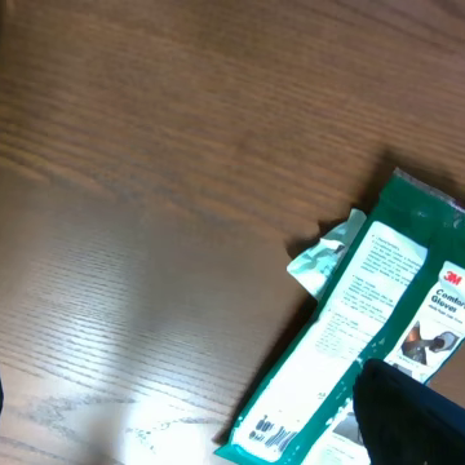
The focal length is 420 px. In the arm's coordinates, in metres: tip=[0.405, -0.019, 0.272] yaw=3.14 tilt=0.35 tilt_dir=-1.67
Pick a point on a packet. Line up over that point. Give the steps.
Packet: pixel (432, 262)
Spot straight below the gripper: (161, 235)
Gap right in the picture: about 0.220 m
Gap up in the picture: about -0.016 m
Picture right, in the arm's axes = (cos(yaw), sin(yaw)) = (cos(3.14), sin(3.14)) = (-1.000, 0.002)
Picture up, in the arm's axes = (-sin(yaw), cos(yaw)) = (-0.002, -1.000)
Move = gap right * picture right + gap up * picture up = 0.220 * (-1.000, 0.002) + (-0.016) * (-0.002, -1.000) = (-0.220, 0.016) m
Target = tip + move = (0.405, -0.019) + (-0.220, 0.016) = (0.185, -0.003) m
Length of the move = sqrt((-0.220)^2 + 0.016^2) = 0.221 m
Lined up before the move (within 0.02 m)? 0.221 >= 0.02, so no
